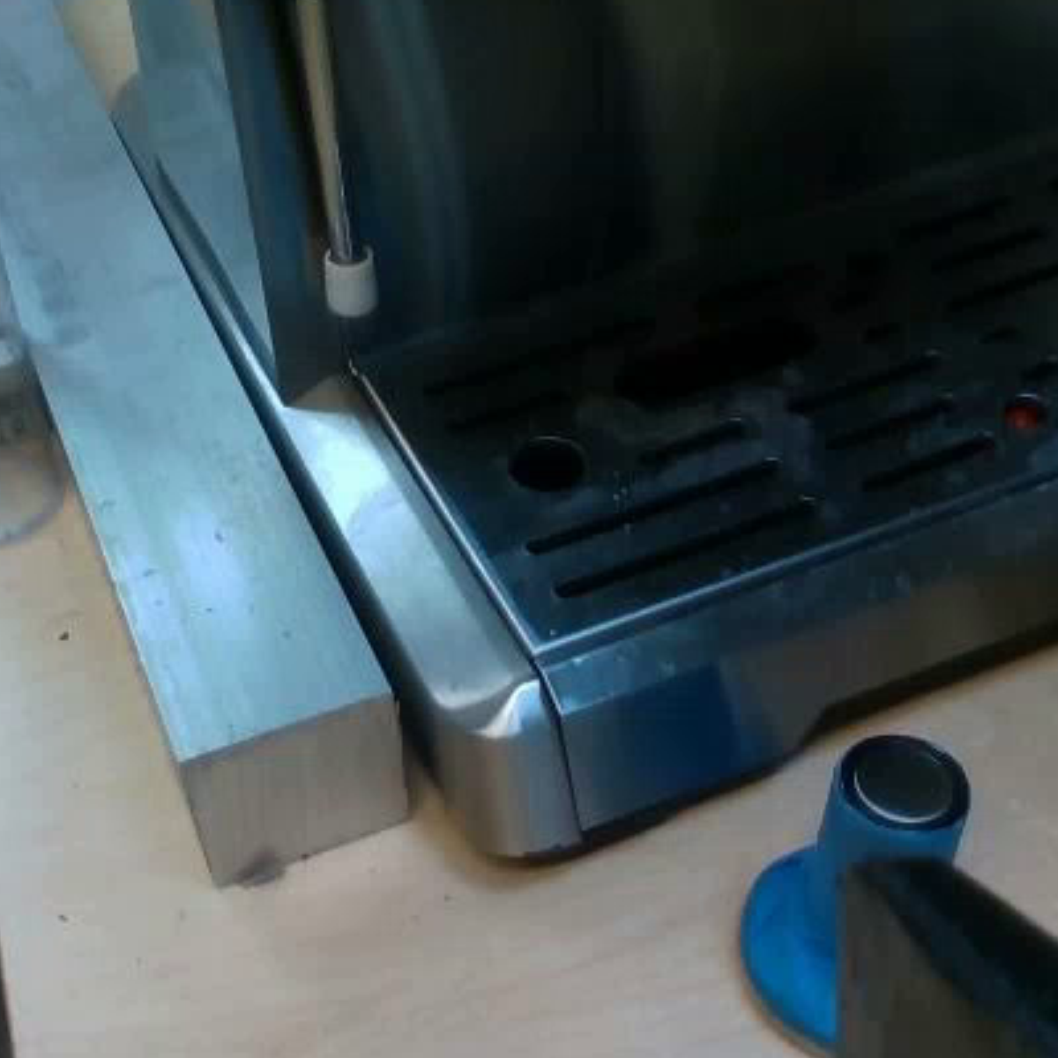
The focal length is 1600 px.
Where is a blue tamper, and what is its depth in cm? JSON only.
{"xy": [797, 940], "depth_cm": 34.7}
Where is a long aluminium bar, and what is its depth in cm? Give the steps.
Position in the image: (175, 493)
Edge pixels: (57, 428), (232, 366)
Span in the image = sqrt((232 - 57)^2 + (428 - 366)^2) = 186 px
True span: about 5.0 cm
Distance = focal length * true span / span in the image = 1600 * 5.0 / 186 = 43.0 cm
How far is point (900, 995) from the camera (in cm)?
10.6
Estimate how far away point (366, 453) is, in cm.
40.4
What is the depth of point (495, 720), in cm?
34.7
